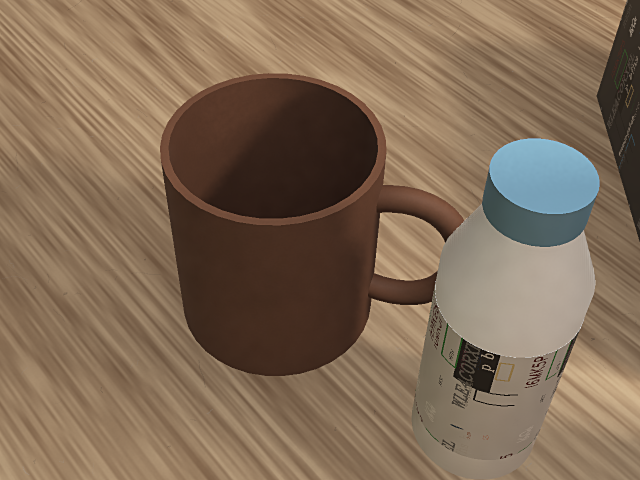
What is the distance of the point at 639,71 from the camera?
16.26 inches

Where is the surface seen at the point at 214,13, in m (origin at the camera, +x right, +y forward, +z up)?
(-0.062, 0.523, 0.133)

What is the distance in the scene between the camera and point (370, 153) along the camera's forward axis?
1.096 ft

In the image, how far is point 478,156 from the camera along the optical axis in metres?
0.444

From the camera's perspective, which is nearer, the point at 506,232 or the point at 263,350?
the point at 506,232

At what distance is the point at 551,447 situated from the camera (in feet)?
1.104

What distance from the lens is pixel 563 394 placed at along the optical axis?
1.156ft

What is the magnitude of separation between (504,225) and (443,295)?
3.8 centimetres

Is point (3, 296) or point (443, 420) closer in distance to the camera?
point (443, 420)

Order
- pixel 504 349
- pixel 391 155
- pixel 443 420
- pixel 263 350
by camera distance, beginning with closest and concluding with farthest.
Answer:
pixel 504 349
pixel 443 420
pixel 263 350
pixel 391 155

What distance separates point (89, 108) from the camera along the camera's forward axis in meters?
0.463

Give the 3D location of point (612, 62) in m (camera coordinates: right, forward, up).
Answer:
(0.148, 0.452, 0.090)

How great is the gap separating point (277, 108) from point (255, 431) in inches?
4.95

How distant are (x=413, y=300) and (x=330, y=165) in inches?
2.56

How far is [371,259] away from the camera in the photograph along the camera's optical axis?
0.341 m

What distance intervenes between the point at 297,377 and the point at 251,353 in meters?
0.023

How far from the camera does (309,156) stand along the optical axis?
0.368 metres

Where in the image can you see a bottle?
(506, 311)
